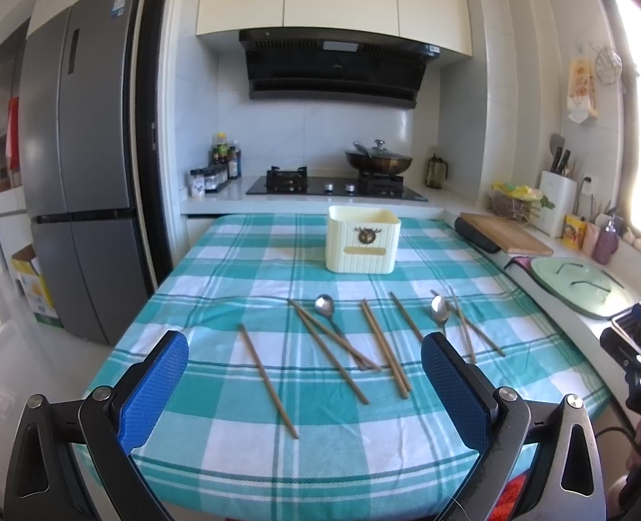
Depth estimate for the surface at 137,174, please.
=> 801 mm
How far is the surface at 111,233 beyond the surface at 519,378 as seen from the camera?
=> 566 mm
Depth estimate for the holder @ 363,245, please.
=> 598 mm
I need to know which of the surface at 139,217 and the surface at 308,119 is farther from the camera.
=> the surface at 308,119
